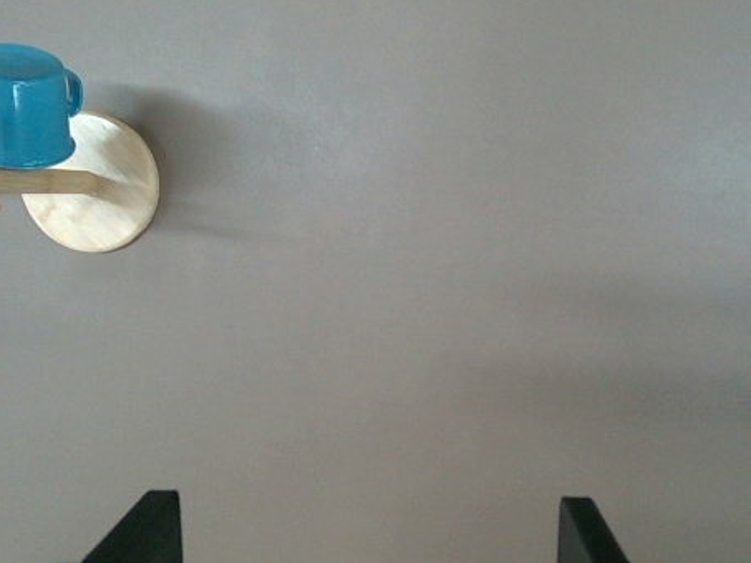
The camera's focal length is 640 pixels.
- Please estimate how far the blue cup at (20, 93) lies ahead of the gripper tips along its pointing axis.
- 29.9 centimeters along the approach axis.
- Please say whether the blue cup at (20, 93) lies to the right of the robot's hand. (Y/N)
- N
